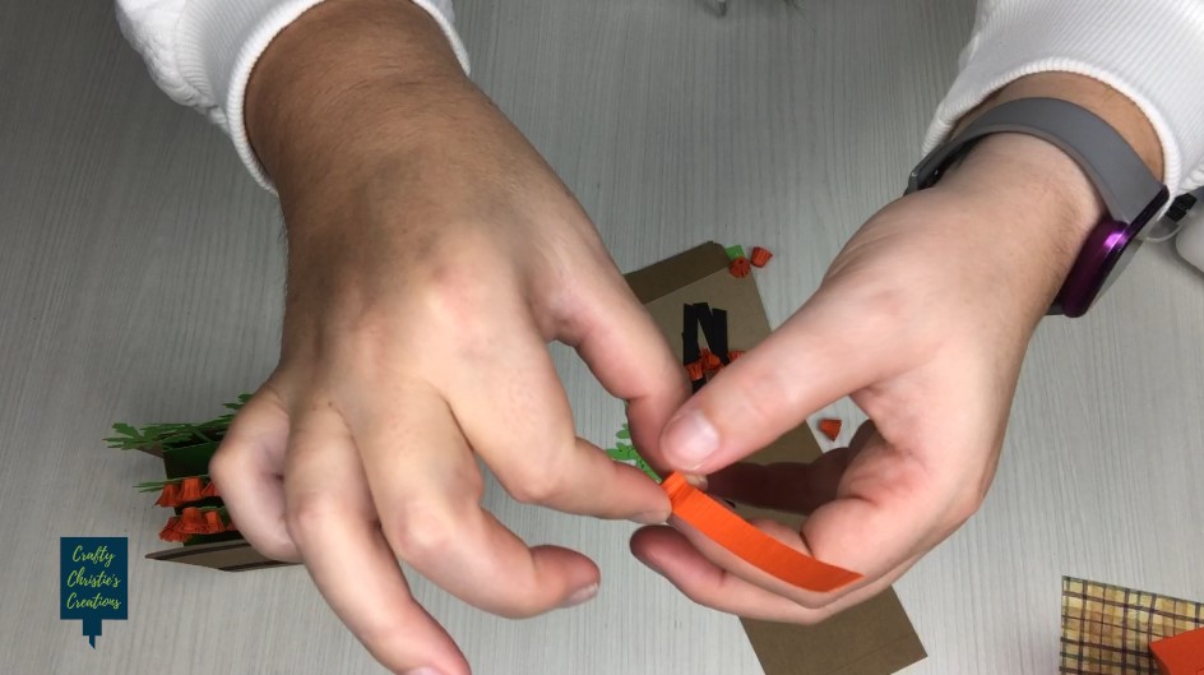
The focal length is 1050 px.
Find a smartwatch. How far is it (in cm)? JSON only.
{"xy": [1098, 167], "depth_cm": 29.7}
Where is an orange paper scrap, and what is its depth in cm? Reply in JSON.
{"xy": [753, 541], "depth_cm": 27.5}
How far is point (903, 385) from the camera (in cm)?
27.8
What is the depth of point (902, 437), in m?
0.279
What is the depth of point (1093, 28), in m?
0.317
